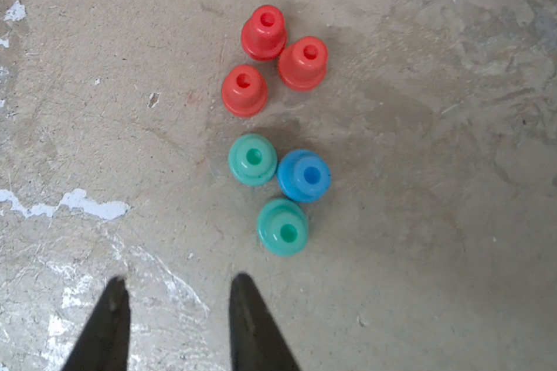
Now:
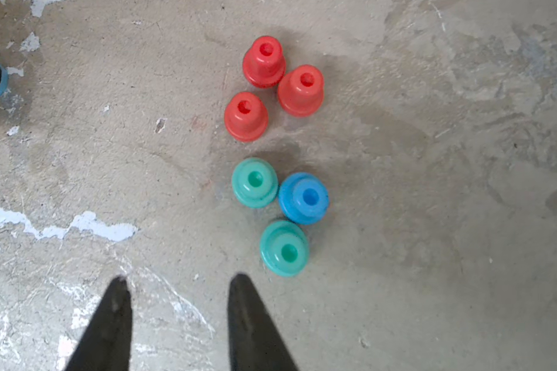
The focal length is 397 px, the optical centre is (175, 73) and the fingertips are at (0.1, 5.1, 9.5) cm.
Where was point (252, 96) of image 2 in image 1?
[252, 70]
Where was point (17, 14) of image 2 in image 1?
out of view
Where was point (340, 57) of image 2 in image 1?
[345, 29]
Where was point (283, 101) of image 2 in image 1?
[284, 75]
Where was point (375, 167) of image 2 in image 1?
[378, 144]
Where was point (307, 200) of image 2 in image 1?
[308, 178]
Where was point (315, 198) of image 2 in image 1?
[317, 176]
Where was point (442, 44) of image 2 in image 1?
[452, 16]
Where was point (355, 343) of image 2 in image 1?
[353, 323]
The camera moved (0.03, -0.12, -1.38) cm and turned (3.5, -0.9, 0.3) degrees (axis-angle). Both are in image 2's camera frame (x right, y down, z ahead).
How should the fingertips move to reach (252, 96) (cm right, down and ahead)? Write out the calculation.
Same point in image 1: (252, 70)
Lens distortion: small
With the camera's turn undone = (252, 70) rotated by (-3.5, 0.9, -0.3) degrees = (259, 94)
Parallax in x = 259 − 252 = 7 px, too small to triangulate
Depth by eye ≈ 21.4 cm
Right of the camera = (x − centre x) × depth ÷ focal length = (252 − 175) × 21.4 ÷ 397 = 4.2 cm
Down from the camera = (y − centre y) × depth ÷ focal length = (96 − 73) × 21.4 ÷ 397 = 1.2 cm
Offset = (right, down, depth) − fingertips = (4.2, 1.2, 21.4) − (0.1, 5.1, 9.5) = (4.1, -3.9, 11.9) cm
Is that point where the fingertips would close? no
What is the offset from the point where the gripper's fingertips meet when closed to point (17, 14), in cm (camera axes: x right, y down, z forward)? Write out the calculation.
Same point in image 1: out of view, so can't triangulate
Depth by eye ≈ 29.3 cm
Right of the camera ≈ -11.7 cm
Down from the camera ≈ -4.1 cm
Offset = (right, down, depth) − fingertips = (-11.7, -4.1, 29.3) − (0.1, 5.1, 9.5) = (-11.8, -9.2, 19.8) cm
Is that point where the fingertips would close? no
